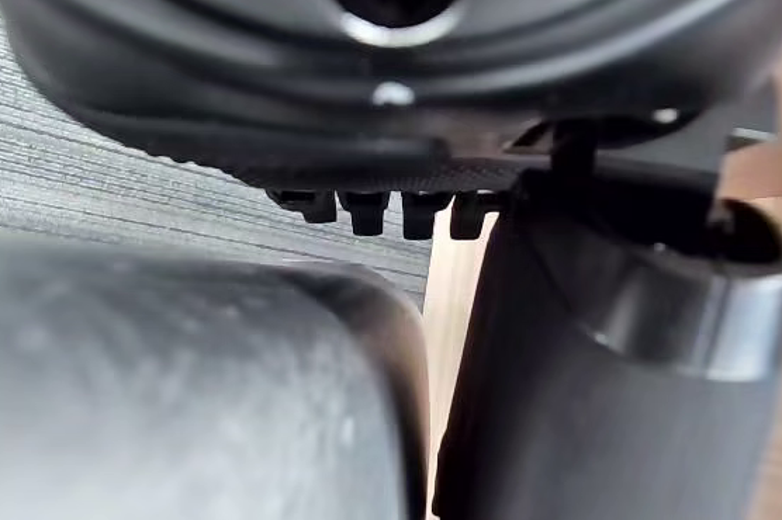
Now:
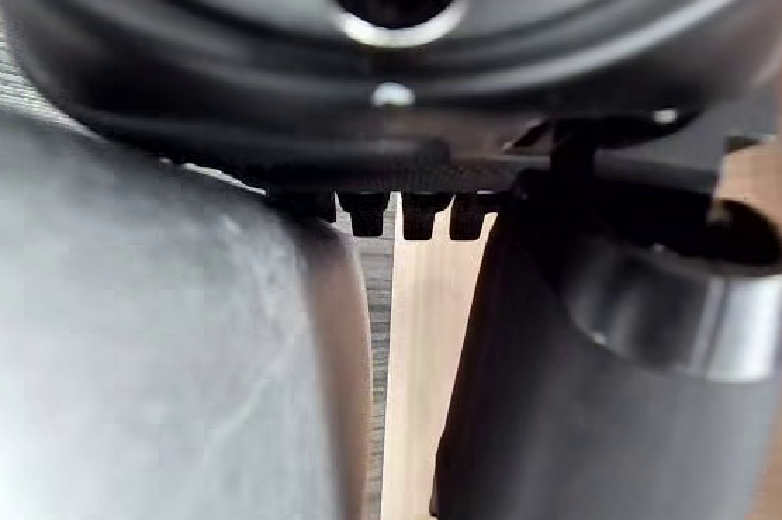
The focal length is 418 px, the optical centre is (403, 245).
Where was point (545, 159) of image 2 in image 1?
on the gripper
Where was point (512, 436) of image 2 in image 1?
on the gripper
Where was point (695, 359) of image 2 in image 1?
moved
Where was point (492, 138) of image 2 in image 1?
on the gripper
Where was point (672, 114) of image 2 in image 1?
on the gripper
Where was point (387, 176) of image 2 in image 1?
on the gripper
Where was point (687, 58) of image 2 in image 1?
on the gripper
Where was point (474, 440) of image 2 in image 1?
on the gripper
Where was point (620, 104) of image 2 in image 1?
on the gripper
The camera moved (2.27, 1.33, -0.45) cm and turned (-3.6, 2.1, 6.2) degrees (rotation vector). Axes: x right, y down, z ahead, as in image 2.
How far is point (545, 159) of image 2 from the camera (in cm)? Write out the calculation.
Same point in image 1: it moves with the camera, so can't triangulate
Depth by eye ≈ 6.4 cm
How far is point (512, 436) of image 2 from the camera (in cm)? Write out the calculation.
Same point in image 1: it moves with the camera, so can't triangulate
Depth by eye ≈ 5.6 cm
